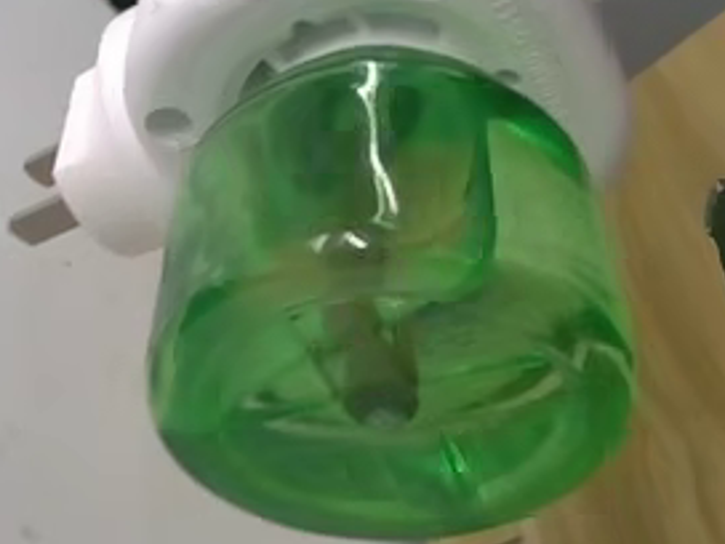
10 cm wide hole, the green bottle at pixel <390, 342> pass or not Yes.
